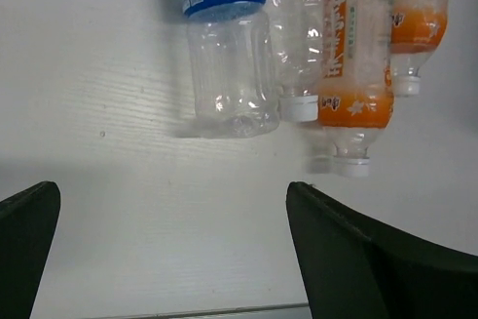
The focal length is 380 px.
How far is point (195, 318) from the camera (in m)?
0.332
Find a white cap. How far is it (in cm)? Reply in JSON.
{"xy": [297, 108], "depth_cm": 30.8}
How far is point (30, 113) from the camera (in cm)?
27.3
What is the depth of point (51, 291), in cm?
28.7
